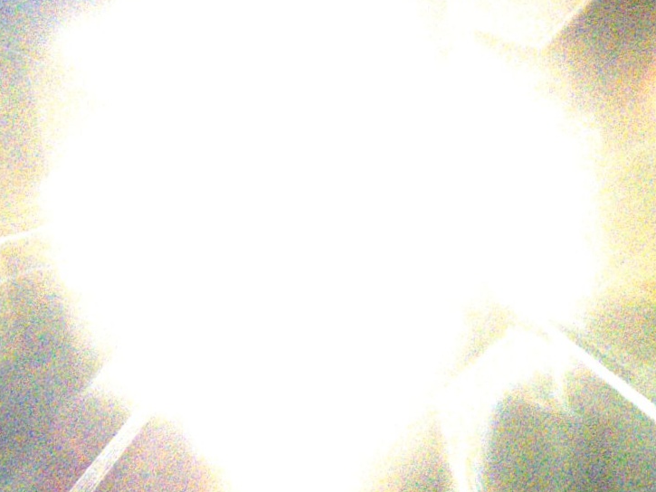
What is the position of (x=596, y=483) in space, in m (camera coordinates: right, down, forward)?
(1.40, 1.18, 7.58)

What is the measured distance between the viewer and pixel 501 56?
162 ft

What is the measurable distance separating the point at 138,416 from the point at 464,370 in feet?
133

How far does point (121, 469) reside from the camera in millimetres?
8130

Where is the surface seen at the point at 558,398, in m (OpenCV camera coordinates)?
(3.15, 1.99, 19.85)

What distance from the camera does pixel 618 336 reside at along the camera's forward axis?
45.1 ft

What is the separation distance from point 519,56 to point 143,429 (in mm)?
41020

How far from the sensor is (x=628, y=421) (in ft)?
30.7

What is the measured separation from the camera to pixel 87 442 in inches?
334

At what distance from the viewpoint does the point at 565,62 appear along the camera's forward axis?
36703 millimetres

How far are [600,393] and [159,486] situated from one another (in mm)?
4469

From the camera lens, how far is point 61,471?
306 inches

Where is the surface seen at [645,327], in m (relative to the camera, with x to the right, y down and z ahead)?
(3.31, 0.82, 15.13)

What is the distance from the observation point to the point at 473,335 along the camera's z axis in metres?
49.7

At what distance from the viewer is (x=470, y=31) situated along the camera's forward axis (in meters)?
49.2
